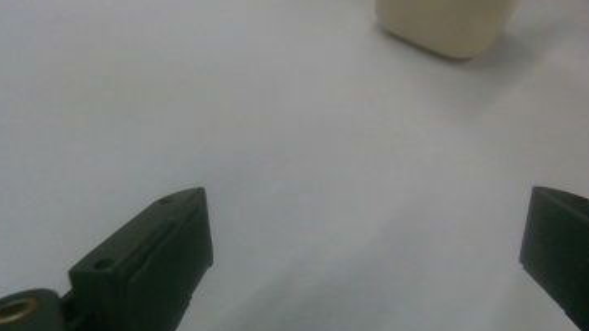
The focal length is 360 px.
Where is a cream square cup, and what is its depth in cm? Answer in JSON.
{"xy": [450, 17], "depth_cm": 20.5}
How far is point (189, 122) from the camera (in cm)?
18.2
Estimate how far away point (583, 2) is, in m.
0.301
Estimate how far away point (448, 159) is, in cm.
18.0
